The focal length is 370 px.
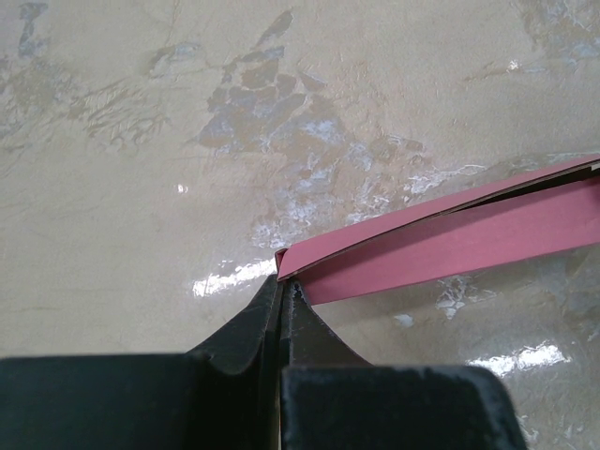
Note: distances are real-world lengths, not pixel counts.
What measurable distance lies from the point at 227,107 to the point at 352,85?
0.090 metres

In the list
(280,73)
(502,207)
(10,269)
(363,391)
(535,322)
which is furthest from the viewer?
(10,269)

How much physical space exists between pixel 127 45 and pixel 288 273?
0.272 m

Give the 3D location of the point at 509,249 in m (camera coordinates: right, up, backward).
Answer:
(0.073, -0.008, -0.129)

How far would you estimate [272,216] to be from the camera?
24.2 centimetres

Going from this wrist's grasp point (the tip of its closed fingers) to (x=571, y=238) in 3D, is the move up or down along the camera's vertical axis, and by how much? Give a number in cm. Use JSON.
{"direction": "up", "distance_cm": 2.1}

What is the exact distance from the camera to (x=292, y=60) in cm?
25.7

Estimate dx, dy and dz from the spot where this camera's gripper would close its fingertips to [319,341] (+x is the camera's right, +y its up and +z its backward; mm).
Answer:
(11, -2, 63)

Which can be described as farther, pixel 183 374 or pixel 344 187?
pixel 344 187

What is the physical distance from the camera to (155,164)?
27.1 cm

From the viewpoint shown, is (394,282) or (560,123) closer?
(394,282)

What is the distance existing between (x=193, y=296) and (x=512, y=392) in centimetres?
19.8

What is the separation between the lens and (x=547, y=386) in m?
0.190

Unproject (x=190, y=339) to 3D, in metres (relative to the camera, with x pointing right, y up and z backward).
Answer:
(-0.077, -0.074, -0.242)

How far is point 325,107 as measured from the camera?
246 millimetres

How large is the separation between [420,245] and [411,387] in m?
0.109

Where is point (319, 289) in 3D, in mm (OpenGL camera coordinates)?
(5, -24, -143)

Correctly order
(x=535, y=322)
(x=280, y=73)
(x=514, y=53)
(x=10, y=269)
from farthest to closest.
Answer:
1. (x=10, y=269)
2. (x=280, y=73)
3. (x=514, y=53)
4. (x=535, y=322)

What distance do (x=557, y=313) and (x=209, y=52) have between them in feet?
0.941

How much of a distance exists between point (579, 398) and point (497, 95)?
0.174 meters

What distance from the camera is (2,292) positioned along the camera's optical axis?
286mm

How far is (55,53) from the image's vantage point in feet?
1.033

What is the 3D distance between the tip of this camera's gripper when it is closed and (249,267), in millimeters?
96

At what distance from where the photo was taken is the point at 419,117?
9.02 inches

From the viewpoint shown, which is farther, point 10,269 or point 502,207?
point 10,269

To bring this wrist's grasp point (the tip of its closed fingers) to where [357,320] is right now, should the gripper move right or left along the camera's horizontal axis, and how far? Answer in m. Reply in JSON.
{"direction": "right", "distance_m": 0.039}

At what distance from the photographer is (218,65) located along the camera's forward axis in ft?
0.892
